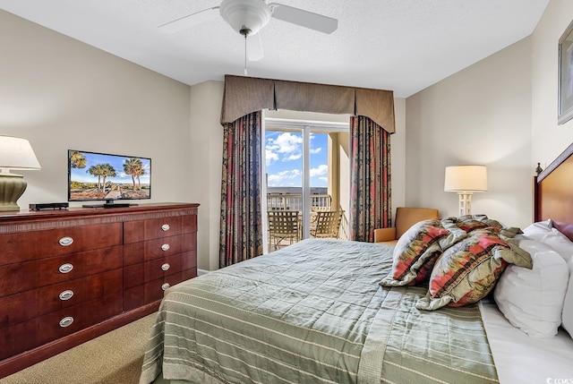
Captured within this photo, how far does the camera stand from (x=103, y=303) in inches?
93.1

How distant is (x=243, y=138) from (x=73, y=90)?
1.84 m

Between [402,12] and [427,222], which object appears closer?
[427,222]

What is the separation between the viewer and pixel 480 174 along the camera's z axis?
295cm

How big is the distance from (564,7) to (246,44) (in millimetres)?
2267

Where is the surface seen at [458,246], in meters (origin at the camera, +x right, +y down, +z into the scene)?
(0.80, 0.25, 1.31)

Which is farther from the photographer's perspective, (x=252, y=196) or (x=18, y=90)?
(x=252, y=196)

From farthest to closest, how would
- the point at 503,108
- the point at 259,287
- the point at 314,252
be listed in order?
the point at 503,108 → the point at 314,252 → the point at 259,287

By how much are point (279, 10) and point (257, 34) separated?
33 cm

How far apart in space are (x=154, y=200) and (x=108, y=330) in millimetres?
1519

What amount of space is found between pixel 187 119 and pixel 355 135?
2411 millimetres

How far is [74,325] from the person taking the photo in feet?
7.14

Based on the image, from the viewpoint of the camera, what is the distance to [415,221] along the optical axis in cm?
389

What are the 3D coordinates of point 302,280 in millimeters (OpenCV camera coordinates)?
(88, 496, 1580)

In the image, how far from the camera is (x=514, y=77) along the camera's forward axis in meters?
2.84

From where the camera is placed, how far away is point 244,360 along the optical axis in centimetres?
116

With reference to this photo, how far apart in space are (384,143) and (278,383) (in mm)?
3776

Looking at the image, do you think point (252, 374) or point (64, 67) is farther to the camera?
point (64, 67)

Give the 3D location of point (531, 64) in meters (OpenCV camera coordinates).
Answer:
(2.31, -1.21, 2.67)

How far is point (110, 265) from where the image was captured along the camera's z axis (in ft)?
7.92

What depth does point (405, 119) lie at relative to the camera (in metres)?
4.34

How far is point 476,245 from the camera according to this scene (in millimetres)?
1240

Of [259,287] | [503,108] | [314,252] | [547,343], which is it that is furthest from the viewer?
[503,108]
